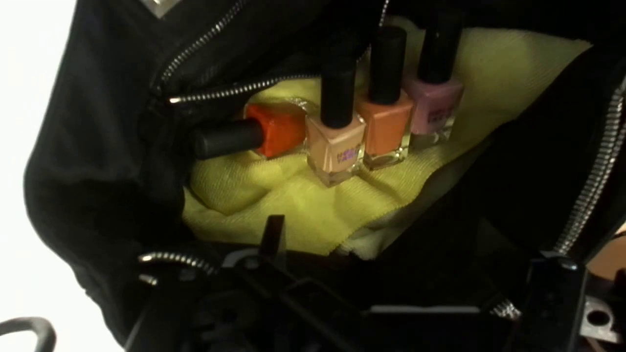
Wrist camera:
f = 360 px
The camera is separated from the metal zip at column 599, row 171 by 14cm.
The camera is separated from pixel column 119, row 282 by 12cm.
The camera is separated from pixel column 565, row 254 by 15cm.
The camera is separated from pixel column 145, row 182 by 15cm.
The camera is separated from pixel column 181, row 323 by 9cm.
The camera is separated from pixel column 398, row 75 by 19cm.
